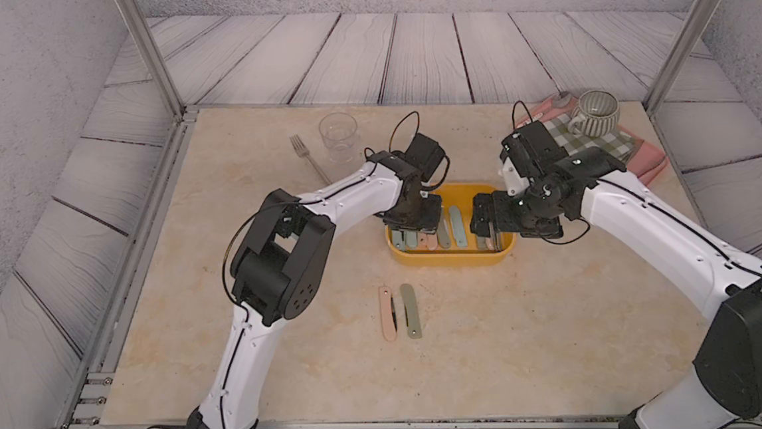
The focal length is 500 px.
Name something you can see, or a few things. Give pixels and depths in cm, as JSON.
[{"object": "olive green folding knife", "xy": [408, 299], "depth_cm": 92.0}, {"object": "clear drinking glass", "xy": [337, 129], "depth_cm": 115.6}]
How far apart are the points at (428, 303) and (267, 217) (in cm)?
44.0
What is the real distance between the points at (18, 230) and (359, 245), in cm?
55.2
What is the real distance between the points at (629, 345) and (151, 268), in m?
0.881
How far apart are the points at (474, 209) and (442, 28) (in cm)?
48.3
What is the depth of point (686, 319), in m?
0.891
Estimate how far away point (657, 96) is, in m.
1.221
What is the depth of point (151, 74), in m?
1.153
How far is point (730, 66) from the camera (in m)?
0.996
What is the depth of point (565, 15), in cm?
108.7
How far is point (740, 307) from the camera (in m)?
0.434
